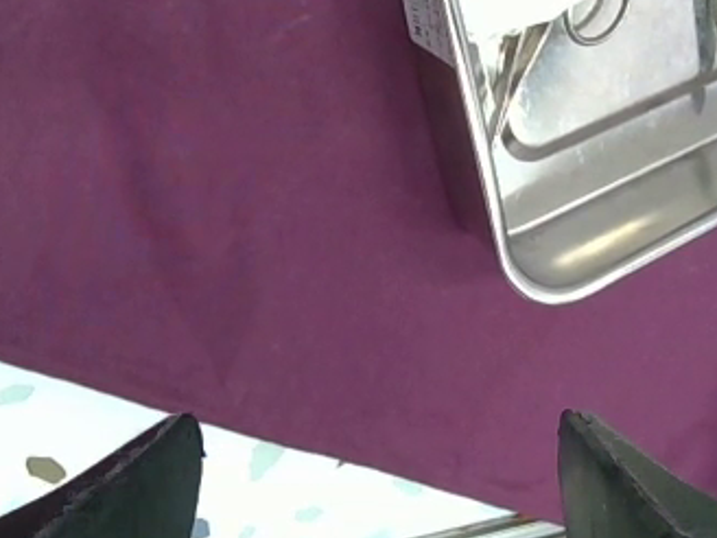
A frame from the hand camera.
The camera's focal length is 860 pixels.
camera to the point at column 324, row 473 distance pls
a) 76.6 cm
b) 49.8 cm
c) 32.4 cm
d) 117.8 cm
c
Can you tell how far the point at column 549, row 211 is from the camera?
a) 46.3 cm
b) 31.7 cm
b
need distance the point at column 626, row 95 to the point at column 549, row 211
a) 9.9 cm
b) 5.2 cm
b
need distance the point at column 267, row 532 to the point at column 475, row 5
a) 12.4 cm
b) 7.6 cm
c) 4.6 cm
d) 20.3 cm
d
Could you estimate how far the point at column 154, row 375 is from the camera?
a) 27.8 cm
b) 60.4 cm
a
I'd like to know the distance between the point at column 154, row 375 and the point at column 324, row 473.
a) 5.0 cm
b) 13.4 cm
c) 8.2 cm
c
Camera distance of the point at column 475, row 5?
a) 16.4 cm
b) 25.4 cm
b
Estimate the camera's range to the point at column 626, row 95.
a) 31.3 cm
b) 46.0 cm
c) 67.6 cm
a
